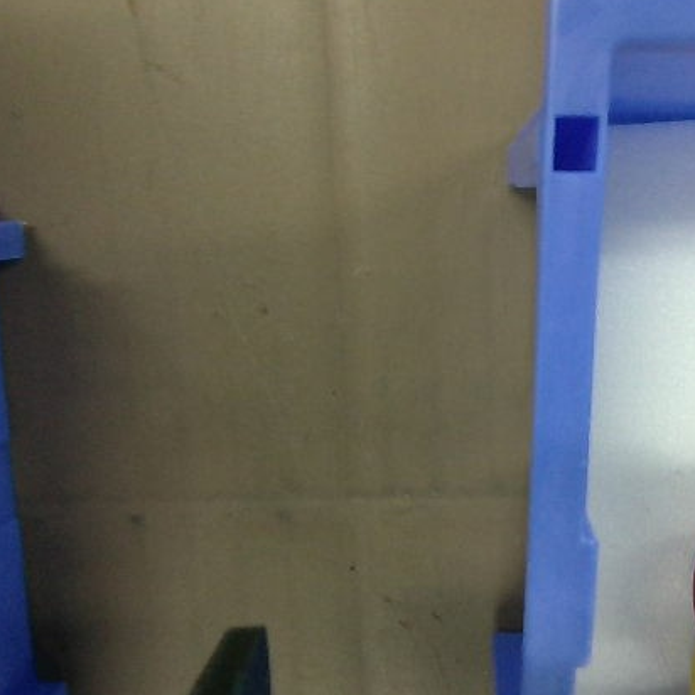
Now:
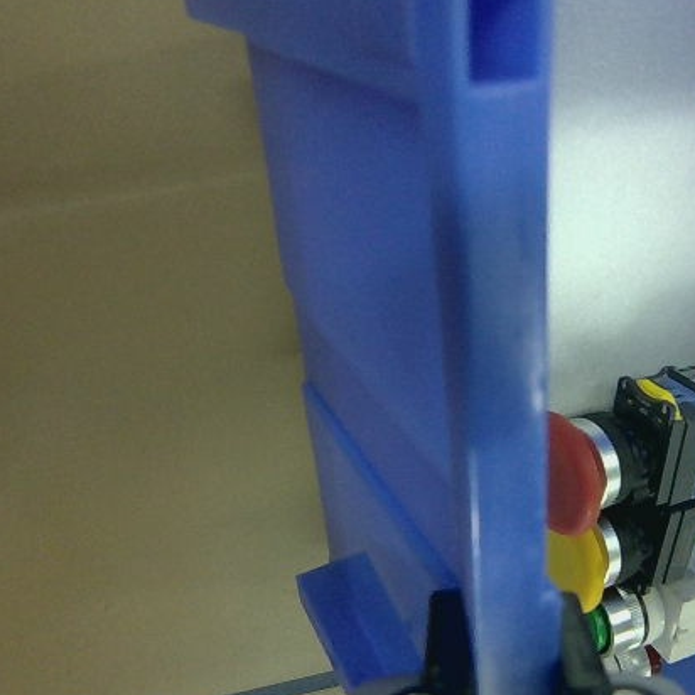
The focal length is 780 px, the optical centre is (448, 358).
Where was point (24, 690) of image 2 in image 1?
out of view
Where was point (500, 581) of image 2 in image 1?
moved
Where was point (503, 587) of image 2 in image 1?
moved
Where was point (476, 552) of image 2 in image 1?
moved
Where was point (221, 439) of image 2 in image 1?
out of view
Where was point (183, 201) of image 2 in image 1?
out of view
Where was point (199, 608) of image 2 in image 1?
out of view
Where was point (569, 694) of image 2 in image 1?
on the gripper
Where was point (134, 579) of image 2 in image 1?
out of view
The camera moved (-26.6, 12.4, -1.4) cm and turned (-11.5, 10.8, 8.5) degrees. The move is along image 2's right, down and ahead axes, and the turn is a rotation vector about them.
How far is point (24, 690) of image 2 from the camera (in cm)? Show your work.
In image 1: out of view, so can't triangulate
Depth by eye ~ 29.7 cm
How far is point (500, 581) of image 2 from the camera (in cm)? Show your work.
In image 1: it moved, so can't triangulate
Depth by eye ~ 11.6 cm
